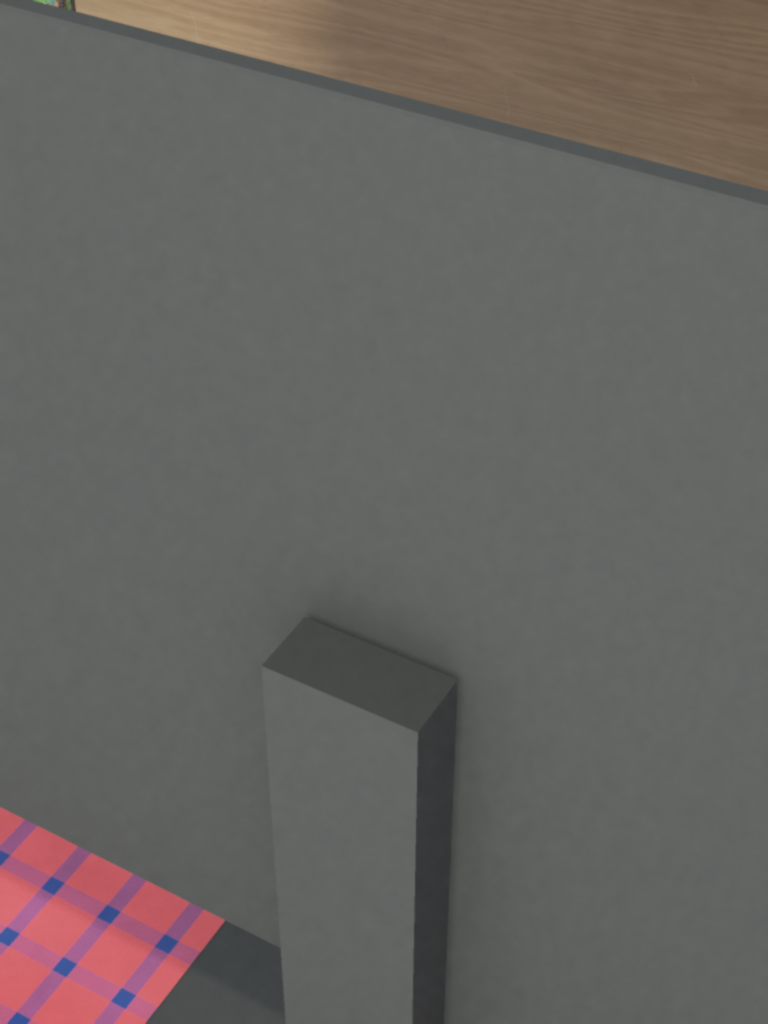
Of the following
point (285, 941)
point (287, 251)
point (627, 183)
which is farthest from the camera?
point (285, 941)

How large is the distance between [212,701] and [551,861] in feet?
0.434

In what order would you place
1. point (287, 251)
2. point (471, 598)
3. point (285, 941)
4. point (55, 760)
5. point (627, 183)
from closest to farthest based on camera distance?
point (627, 183) → point (287, 251) → point (471, 598) → point (285, 941) → point (55, 760)

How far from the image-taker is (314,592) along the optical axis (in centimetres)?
51.7

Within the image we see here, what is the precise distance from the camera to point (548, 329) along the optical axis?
410 mm

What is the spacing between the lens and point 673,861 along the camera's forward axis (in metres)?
0.503

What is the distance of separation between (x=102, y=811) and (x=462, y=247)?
0.345m

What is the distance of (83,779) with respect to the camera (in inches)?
25.99

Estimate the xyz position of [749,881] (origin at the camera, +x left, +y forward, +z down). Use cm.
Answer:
(-10.8, 49.0, 11.0)

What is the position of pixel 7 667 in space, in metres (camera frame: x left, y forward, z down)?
(0.146, 0.640, 0.060)

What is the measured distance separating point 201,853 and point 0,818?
0.688 feet

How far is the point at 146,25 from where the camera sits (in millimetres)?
1252

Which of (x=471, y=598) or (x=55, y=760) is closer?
(x=471, y=598)

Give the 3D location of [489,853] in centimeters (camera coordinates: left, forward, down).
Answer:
(-3.5, 54.9, 11.3)

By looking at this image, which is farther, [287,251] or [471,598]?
[471,598]

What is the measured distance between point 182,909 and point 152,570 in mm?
278

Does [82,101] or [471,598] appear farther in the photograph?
[471,598]

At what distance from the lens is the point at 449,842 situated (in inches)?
21.73

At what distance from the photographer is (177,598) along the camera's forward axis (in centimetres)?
55.6

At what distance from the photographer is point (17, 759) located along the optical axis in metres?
0.679

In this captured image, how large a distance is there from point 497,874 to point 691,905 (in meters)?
0.071

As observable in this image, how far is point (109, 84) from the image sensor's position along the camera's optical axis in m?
0.438
